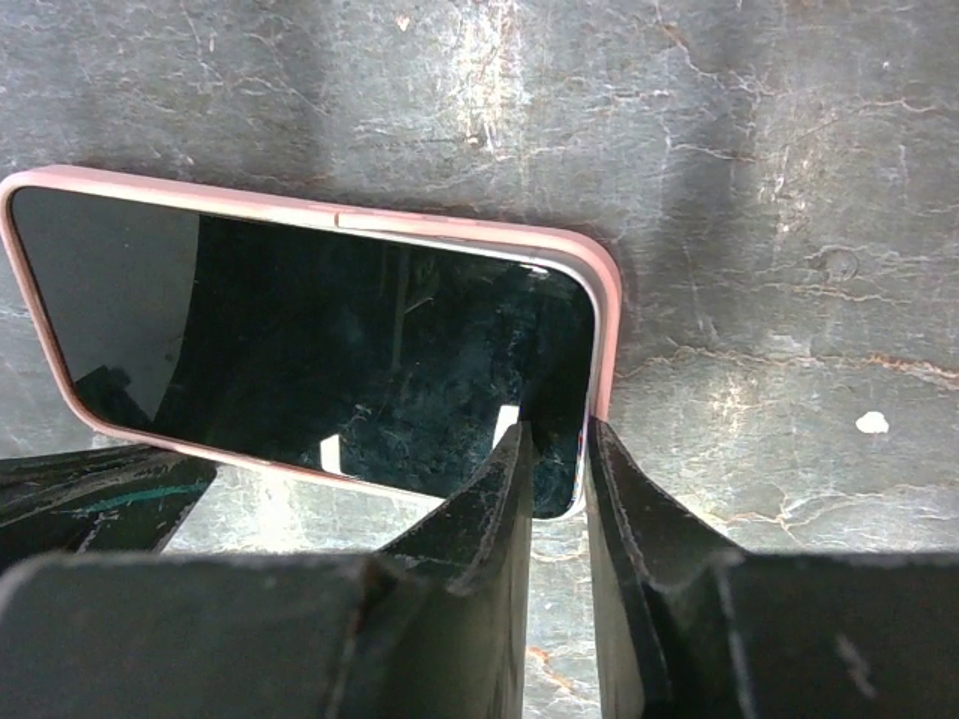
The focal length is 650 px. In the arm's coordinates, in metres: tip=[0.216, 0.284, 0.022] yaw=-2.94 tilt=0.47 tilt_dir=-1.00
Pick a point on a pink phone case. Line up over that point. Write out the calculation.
Pink phone case: at (541, 246)
Spot straight below the gripper: (562, 427)
Error right in the image ≈ -0.005 m
Error up in the image ≈ 0.042 m
Image right, in the arm's axes = (cos(yaw), sin(yaw)) = (cos(-2.94), sin(-2.94)) = (-0.980, -0.200)
Image up, in the arm's axes = (-sin(yaw), cos(yaw)) = (0.200, -0.980)
Move = error right · image right + error up · image up = -0.005 · (-0.980, -0.200) + 0.042 · (0.200, -0.980) = (0.013, -0.040) m
Target = tip + move = (0.216, 0.284) + (0.013, -0.040) = (0.229, 0.244) m
Distance to move = √(0.013² + (-0.040)²) = 0.042 m
Lined up to begin with (within 0.02 m)? 0.042 ≥ 0.02, so no
